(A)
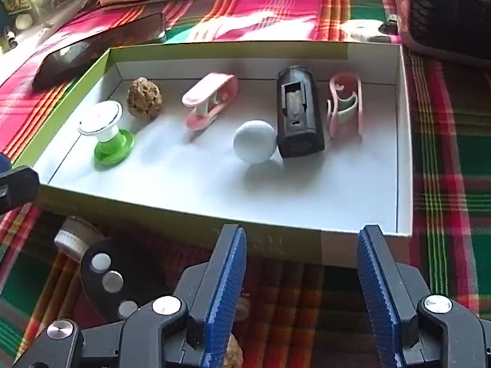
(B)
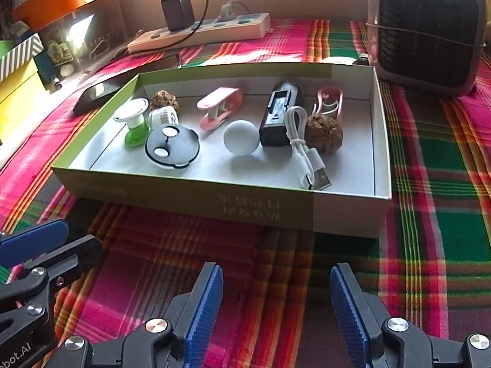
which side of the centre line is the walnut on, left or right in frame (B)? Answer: right
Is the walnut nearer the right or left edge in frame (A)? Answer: left
